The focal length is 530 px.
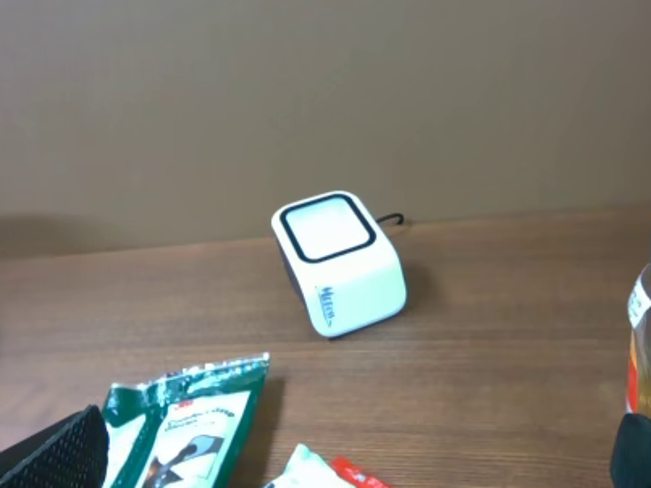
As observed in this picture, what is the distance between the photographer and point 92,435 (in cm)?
9.3

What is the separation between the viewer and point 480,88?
0.545 m

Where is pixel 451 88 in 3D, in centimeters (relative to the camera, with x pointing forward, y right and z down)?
(55.3, 13.5, -16.7)

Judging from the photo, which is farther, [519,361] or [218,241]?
[218,241]

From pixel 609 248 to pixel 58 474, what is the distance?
0.510 meters

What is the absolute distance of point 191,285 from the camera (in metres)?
0.608

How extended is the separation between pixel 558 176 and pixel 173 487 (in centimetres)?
48.6

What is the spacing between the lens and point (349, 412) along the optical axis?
1.196 ft

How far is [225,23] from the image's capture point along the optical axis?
0.582 m

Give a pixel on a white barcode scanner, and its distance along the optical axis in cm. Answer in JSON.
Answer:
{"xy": [338, 264], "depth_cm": 44.2}

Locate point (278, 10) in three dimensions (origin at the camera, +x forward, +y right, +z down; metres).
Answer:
(0.561, -0.049, -0.248)

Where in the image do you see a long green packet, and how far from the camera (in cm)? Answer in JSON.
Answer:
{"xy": [180, 440], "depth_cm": 33.7}

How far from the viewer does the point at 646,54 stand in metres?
0.492

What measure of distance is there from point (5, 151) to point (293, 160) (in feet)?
1.327

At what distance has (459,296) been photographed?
467 millimetres

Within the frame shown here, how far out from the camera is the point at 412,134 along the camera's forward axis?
58.6cm

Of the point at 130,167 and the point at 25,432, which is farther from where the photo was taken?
the point at 130,167

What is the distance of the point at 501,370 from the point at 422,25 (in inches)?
14.04

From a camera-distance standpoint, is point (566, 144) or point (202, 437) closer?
point (202, 437)
